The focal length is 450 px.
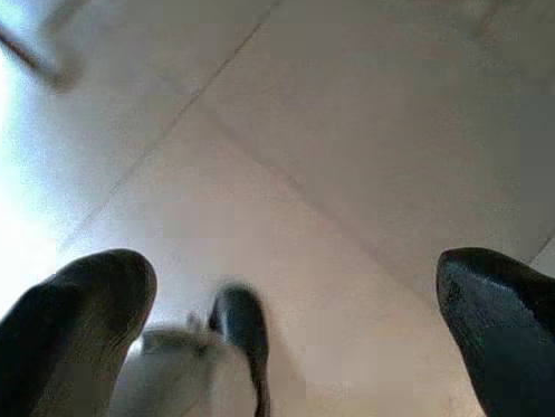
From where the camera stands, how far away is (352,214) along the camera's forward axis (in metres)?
0.614

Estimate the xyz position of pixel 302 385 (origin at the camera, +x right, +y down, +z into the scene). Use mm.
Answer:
(33, 239, 606)

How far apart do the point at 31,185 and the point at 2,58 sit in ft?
0.613

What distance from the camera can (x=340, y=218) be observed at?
0.615 meters

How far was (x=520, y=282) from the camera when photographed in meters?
0.073

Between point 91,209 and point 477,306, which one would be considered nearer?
point 477,306

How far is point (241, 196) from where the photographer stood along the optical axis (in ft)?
2.040

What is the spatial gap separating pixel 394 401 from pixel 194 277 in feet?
1.038

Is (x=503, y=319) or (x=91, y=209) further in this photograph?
(x=91, y=209)

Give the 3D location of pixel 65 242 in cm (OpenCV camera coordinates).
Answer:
(-29.9, 4.8, 62.9)

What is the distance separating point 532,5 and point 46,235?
2.420 feet

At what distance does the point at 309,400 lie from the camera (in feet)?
1.984

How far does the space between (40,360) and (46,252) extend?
2.114 ft

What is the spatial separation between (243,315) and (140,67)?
37.3cm

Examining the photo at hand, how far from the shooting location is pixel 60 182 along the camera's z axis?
633 millimetres

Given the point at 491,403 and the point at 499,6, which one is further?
the point at 499,6

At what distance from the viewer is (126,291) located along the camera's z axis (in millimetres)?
89

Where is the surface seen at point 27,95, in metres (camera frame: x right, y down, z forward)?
(-0.357, -0.160, 0.638)

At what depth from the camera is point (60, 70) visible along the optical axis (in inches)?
25.10

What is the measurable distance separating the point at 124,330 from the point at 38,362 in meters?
0.030

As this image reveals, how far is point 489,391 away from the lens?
0.265 ft
